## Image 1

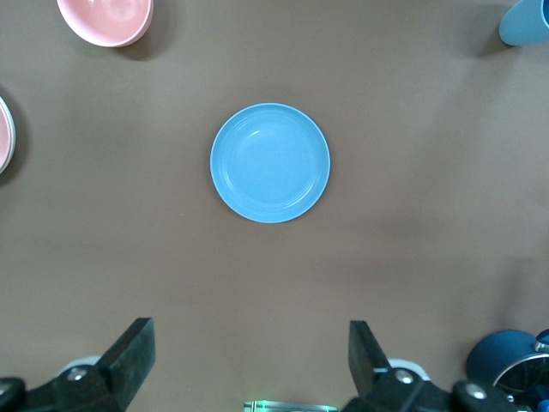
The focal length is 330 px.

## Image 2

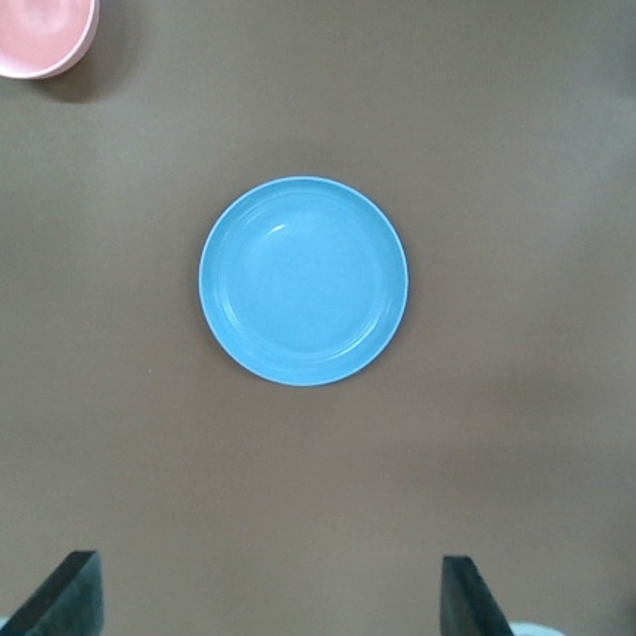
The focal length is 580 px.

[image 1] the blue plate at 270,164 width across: 20.1 centimeters
